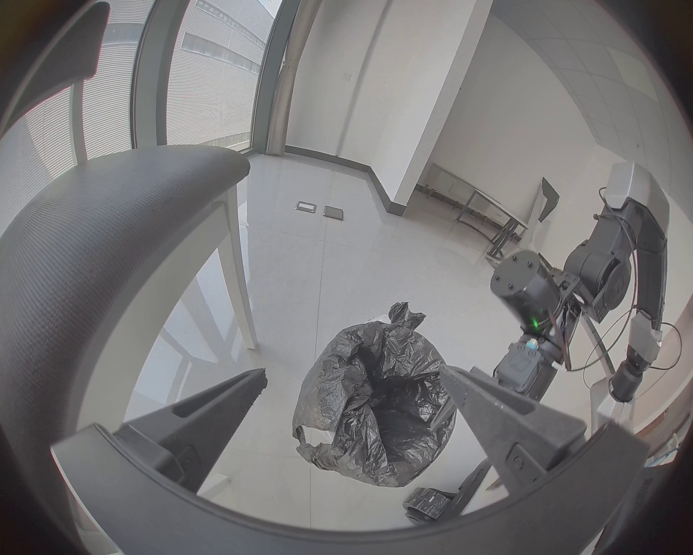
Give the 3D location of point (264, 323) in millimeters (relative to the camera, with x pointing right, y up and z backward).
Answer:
(-245, -134, -528)

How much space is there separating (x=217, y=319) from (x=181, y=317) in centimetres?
11.5

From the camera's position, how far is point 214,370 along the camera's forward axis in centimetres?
38.3

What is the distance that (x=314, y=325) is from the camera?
0.578 metres

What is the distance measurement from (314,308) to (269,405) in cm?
33.1

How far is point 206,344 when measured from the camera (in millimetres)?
417

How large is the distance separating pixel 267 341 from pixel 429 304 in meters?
0.689

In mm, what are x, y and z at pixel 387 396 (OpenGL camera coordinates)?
(79, -227, -321)

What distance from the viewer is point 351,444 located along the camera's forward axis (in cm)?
17.6

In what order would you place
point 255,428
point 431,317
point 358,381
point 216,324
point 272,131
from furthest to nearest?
point 272,131, point 431,317, point 216,324, point 255,428, point 358,381

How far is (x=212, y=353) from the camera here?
40.9 cm

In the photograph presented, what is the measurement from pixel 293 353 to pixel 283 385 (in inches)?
3.77

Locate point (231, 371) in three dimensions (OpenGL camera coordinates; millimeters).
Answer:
(-287, -234, -399)

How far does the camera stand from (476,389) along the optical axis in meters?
0.058

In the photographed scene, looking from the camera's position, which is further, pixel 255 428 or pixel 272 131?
pixel 272 131

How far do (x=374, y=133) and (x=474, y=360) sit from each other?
2.386 m

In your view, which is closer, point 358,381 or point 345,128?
point 358,381

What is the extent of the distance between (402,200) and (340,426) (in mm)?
1485

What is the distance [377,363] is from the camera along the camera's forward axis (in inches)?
11.65

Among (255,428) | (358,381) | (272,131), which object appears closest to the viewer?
(358,381)

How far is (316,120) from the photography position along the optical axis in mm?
1751

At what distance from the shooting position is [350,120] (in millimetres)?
1760
